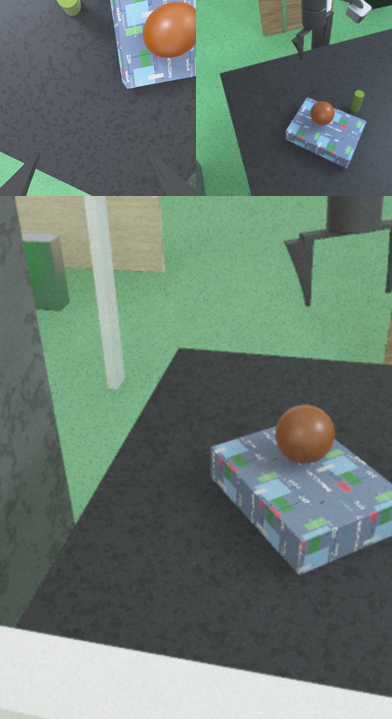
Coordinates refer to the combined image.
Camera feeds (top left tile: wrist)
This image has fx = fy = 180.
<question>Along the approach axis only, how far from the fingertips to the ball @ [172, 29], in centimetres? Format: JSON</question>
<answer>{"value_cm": 7.6}</answer>
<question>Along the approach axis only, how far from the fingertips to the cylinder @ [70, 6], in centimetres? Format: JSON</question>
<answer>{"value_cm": 11.5}</answer>
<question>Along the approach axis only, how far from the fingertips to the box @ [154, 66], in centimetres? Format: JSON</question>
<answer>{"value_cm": 13.9}</answer>
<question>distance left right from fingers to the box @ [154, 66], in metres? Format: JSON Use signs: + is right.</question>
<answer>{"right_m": 0.097}</answer>
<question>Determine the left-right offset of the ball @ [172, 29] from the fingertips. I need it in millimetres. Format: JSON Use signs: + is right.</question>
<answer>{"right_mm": 87}</answer>
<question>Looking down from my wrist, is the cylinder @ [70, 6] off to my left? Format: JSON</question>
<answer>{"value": true}</answer>
